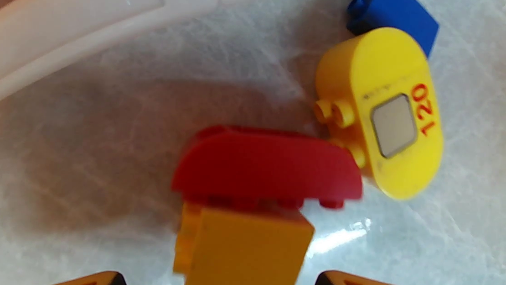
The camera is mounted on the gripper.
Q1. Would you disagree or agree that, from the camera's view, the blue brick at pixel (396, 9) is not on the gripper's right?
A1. Disagree

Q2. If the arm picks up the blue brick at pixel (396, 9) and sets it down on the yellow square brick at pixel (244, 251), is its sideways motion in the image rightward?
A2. No

